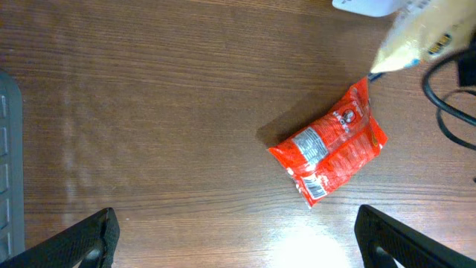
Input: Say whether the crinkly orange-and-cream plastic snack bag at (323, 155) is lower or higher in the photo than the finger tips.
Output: higher
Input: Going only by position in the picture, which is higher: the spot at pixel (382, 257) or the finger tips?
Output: the finger tips
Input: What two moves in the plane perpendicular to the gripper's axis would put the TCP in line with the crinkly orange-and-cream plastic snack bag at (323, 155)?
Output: right 109 mm, down 89 mm
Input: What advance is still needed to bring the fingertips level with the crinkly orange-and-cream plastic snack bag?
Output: 198 mm
